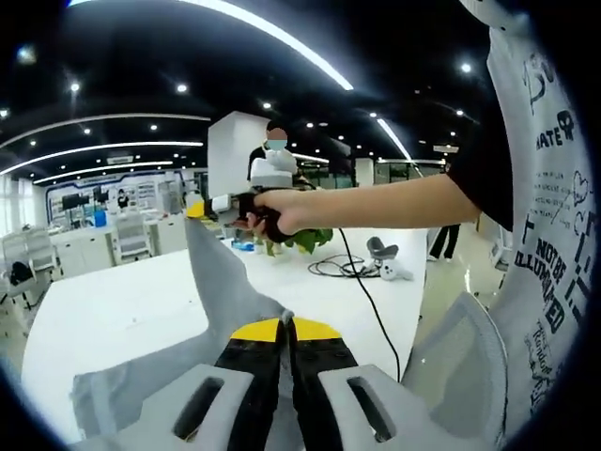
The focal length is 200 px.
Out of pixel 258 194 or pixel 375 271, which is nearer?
pixel 258 194

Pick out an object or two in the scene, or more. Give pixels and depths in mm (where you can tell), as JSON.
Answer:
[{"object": "white desk", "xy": [113, 301]}, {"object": "grey towel", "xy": [225, 291]}, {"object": "black cable", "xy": [362, 282]}, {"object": "leafy green plant", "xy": [305, 240], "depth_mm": 832}, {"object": "pale handheld controller", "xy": [387, 266], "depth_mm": 697}]

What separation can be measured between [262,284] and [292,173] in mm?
481

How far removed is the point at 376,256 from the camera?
86.4 cm

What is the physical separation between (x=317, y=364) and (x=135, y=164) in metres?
6.578

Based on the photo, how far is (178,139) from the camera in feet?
13.771

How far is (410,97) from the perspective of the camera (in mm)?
2858

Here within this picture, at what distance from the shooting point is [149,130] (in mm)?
3238

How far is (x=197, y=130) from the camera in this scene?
3978 mm

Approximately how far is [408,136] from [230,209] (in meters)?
6.162

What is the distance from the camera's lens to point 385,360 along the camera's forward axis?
31.4 cm

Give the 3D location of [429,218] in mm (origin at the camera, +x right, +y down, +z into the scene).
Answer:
(177, -12, 221)

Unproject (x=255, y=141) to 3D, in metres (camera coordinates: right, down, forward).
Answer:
(-0.776, -1.657, 3.518)

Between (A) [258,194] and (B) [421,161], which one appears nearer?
(A) [258,194]

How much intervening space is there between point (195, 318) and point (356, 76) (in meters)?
3.684

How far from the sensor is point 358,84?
271.5 centimetres

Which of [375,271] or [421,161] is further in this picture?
[421,161]

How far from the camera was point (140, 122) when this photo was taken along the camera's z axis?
9.221ft
